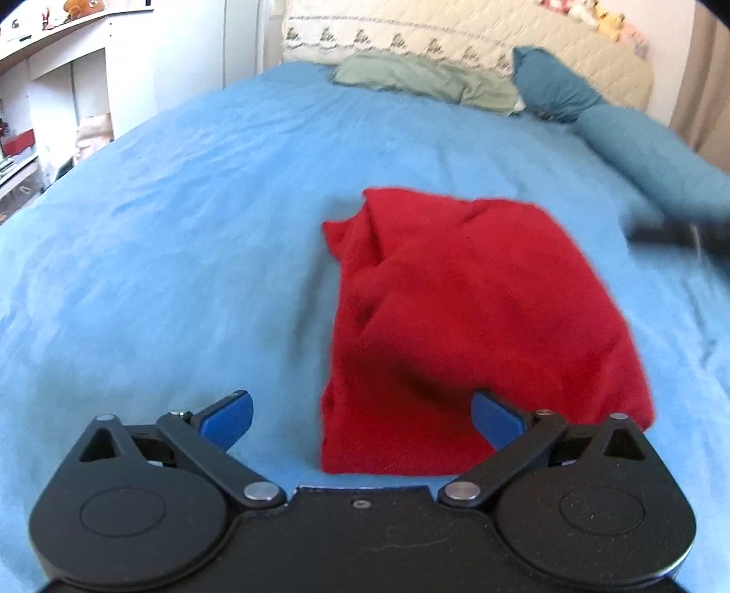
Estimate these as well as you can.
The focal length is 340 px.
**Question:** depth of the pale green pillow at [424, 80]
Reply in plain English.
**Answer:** The depth is 34.2 in.

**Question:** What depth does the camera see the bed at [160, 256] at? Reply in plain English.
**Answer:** The bed at [160, 256] sits about 9.0 in away.

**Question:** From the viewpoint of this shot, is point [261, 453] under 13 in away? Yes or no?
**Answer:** Yes

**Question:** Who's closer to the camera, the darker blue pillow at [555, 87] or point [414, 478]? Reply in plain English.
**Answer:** Point [414, 478] is closer to the camera.

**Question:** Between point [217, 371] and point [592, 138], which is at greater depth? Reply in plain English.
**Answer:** It's point [592, 138].

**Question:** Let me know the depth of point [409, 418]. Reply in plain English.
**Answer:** Close to 5.9 in.

